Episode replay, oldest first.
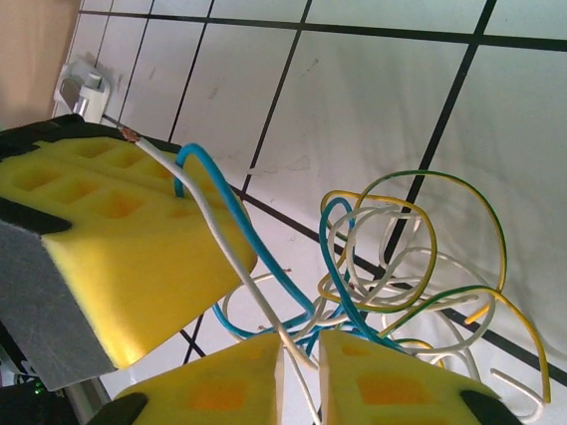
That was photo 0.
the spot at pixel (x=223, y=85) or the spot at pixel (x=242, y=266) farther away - the spot at pixel (x=223, y=85)
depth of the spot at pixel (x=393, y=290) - 0.159m
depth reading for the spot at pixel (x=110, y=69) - 0.394m
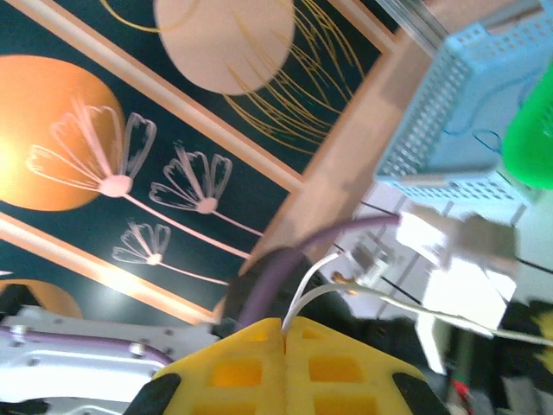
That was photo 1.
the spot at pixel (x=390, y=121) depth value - 0.748m
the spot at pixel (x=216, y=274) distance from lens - 0.716m
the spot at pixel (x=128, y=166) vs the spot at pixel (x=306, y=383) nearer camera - the spot at pixel (x=306, y=383)
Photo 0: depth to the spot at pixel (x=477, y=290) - 0.133m
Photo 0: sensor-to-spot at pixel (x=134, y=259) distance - 0.079m
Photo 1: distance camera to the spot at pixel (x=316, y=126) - 0.709m
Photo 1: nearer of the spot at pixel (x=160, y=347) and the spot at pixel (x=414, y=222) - the spot at pixel (x=414, y=222)
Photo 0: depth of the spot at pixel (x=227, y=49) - 0.259m
